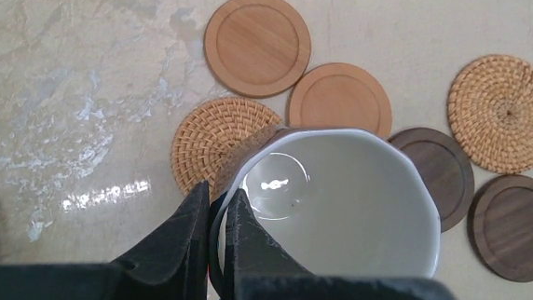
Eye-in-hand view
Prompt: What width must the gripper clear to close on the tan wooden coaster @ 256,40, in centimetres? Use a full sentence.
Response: The true width of the tan wooden coaster @ 256,40 is 8.9cm.

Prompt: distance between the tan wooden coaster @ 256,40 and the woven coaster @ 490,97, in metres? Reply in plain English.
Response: Straight-line distance, the tan wooden coaster @ 256,40 to the woven coaster @ 490,97: 0.215m.

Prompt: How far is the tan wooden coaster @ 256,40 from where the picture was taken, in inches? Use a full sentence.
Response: The distance from the camera to the tan wooden coaster @ 256,40 is 12.0in.

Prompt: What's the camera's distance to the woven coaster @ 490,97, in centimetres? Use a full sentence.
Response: The distance from the camera to the woven coaster @ 490,97 is 32.1cm.

